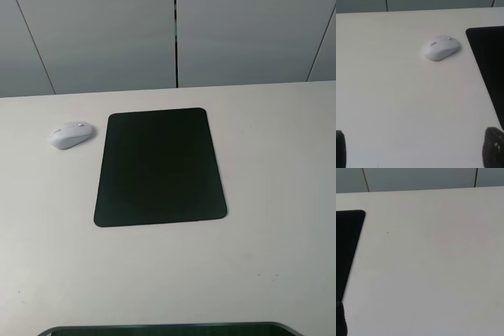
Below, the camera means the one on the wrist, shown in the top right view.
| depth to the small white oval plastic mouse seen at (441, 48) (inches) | 20.8 |
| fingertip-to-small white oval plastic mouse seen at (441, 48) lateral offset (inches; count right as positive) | +3.4 |
